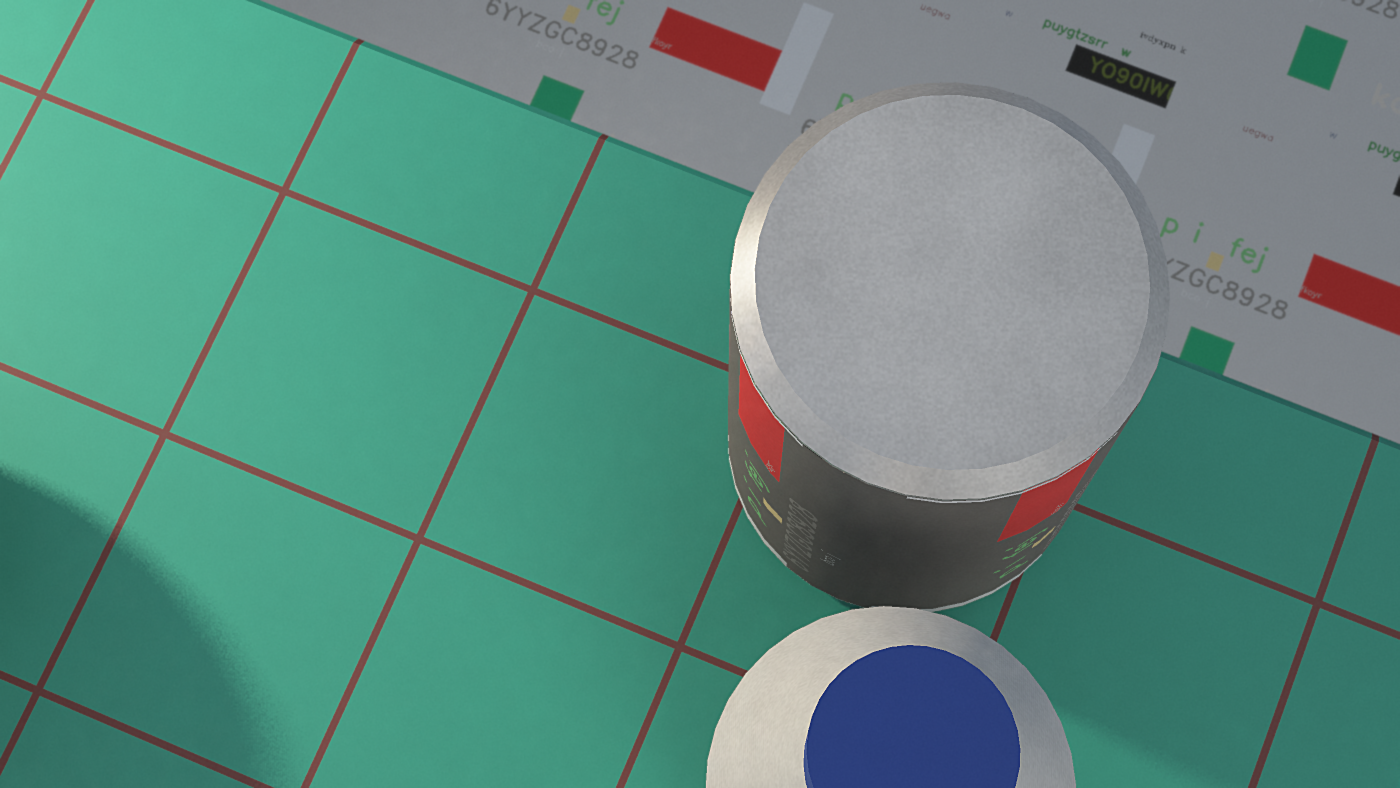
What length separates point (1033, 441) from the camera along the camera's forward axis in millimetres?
398

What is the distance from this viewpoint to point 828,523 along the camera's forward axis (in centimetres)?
44.1

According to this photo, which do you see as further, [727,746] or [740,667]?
[740,667]

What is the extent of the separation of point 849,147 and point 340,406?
15.1 cm

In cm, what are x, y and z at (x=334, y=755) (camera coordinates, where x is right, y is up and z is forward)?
(-7.4, -7.4, 49.5)

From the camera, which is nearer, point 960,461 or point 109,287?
point 960,461

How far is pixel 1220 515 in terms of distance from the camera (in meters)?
0.507

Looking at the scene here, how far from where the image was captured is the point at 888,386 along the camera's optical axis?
1.315ft

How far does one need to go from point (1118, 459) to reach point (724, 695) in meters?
0.097

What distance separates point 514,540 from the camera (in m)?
0.507

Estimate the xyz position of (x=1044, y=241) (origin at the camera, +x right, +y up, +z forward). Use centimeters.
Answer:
(5.8, 2.6, 40.7)

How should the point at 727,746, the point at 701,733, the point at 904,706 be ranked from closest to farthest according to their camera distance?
the point at 904,706 → the point at 727,746 → the point at 701,733

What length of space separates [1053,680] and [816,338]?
0.420 ft

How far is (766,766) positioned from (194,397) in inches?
7.68

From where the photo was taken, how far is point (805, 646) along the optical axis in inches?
15.16

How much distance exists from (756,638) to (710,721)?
0.020 m

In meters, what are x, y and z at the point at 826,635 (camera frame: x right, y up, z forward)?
(0.020, -0.038, 0.386)

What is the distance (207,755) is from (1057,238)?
20.8cm

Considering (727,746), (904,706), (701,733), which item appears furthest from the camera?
(701,733)

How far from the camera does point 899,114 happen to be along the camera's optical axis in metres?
0.414

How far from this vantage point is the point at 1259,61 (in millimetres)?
1447

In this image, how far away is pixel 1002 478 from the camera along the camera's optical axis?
1.307 ft

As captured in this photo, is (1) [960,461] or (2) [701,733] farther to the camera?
(2) [701,733]
